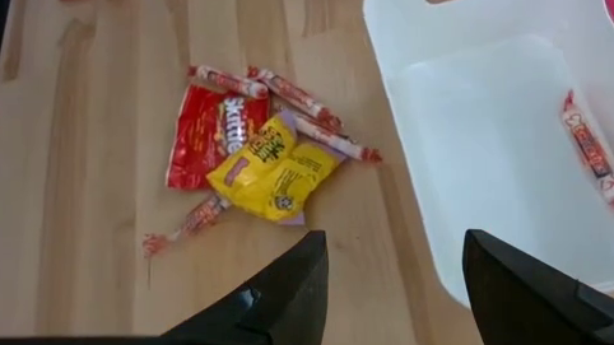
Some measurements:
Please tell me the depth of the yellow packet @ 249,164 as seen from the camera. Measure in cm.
Somewhere near 26.9 cm.
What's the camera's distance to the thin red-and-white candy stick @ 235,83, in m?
That's 0.314 m.
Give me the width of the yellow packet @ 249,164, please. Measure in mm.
Around 24 mm, I'd say.
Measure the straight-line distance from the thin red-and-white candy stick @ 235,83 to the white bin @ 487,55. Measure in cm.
The distance is about 18.9 cm.
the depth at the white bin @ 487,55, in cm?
That's 29.8 cm.
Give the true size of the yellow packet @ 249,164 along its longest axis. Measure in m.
It comes to about 0.069 m.
